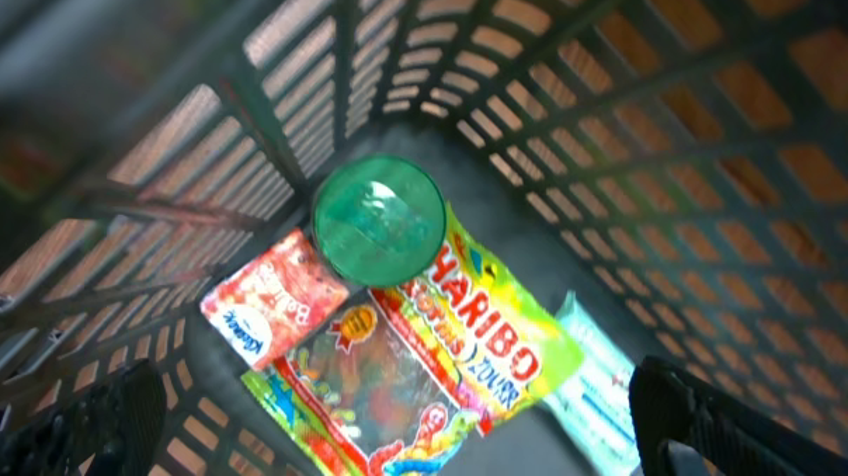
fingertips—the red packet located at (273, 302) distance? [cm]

My estimate: 19 centimeters.

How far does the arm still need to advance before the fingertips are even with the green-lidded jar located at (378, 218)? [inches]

5 inches forward.

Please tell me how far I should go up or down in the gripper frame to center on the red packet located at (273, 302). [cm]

The up/down move of the end effector in its own frame that lines it up with the red packet located at (273, 302) is 9 centimeters down.

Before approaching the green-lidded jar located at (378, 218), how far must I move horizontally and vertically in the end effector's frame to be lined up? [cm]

The gripper should go 1 centimeter left and 2 centimeters down.

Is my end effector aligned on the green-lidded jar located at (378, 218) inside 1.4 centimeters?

no

